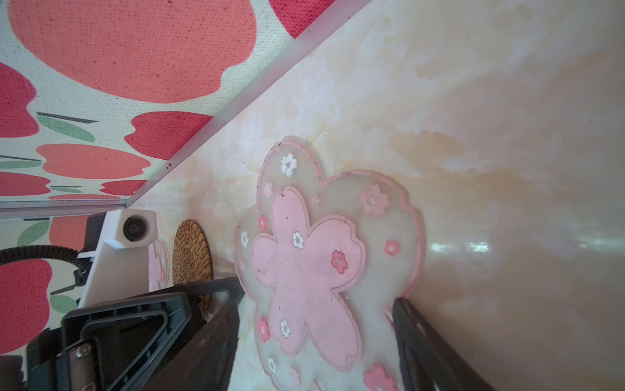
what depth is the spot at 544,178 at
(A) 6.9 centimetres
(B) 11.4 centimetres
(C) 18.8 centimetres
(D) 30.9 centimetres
A
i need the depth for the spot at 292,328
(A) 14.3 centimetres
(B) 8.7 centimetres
A
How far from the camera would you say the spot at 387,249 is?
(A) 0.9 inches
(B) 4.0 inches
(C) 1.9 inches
B
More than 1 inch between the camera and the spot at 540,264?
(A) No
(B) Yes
B
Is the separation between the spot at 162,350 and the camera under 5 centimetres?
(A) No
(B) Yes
A
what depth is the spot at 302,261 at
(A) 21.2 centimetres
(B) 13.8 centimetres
B
